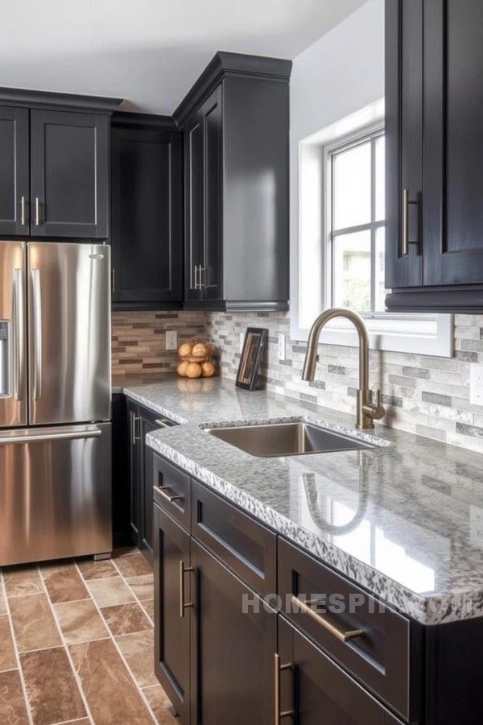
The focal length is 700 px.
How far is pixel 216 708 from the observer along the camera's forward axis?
5.68ft

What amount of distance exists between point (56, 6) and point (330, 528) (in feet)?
6.97

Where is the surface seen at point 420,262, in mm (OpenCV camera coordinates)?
(399, -223, 1554)

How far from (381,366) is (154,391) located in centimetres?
138

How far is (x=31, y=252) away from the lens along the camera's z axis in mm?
3309

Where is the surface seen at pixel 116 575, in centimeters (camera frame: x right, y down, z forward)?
(-60, 102, 334)

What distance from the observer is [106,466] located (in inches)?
139

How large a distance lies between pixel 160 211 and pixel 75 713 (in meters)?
2.63

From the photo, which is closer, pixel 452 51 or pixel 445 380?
pixel 452 51

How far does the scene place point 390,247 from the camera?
1.66 meters

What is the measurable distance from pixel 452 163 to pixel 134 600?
2.34 m

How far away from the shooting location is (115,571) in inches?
134

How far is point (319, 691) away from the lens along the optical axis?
1.23m

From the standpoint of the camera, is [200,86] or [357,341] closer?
[357,341]

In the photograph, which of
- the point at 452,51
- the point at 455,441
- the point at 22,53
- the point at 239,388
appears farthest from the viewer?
the point at 239,388

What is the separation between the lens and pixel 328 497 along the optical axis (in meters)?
1.48

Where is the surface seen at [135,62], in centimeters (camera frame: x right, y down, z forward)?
(-46, -131, 304)

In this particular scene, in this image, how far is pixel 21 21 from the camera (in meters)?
2.59

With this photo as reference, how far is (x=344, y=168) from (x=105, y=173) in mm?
1344

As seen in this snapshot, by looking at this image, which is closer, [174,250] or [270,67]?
[270,67]

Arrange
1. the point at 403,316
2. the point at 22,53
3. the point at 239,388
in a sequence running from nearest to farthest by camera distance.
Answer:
the point at 403,316 → the point at 22,53 → the point at 239,388

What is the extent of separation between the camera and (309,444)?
2.52 metres

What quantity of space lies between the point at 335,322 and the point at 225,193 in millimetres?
760
